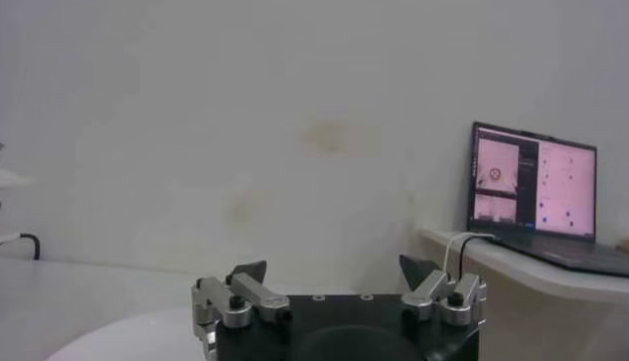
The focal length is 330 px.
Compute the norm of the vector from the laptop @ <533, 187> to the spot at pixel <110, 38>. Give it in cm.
97.2 centimetres

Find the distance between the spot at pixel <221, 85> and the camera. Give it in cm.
67.8 centimetres

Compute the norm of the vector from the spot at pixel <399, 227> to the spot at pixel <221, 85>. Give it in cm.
48.8 centimetres

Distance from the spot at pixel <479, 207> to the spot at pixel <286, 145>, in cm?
45.5 centimetres

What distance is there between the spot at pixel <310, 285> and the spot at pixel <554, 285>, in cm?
44.7 centimetres

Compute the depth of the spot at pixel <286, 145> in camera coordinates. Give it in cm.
70.3 centimetres

